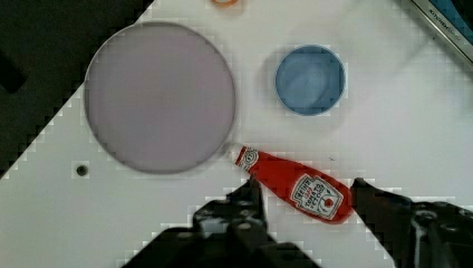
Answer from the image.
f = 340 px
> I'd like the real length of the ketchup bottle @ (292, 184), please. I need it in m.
It's 0.195 metres long.
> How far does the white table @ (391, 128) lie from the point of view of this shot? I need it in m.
Somewhere near 0.594 metres.
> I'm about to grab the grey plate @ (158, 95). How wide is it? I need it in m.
It measures about 0.241 metres.
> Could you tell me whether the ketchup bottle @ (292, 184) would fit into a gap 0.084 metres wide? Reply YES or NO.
YES
